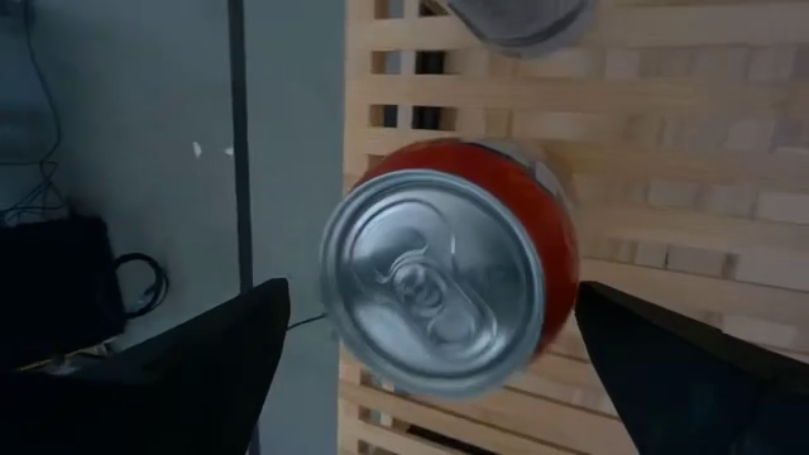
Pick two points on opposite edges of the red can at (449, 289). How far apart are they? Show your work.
Real size: about 6.1 cm
Endpoints: (449, 138), (449, 394)
Size in the image = 394 - 138 = 256 px
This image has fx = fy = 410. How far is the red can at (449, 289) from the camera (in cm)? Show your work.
Depth = focal length * real size / size in the image = 410 * 6.1 / 256 = 9.8 cm
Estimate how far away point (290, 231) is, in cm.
152.3
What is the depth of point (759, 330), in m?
0.174
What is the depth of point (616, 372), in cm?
9.2
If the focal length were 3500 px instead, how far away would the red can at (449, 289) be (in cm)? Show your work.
Depth = focal length * real size / size in the image = 3500 * 6.1 / 256 = 83.4 cm
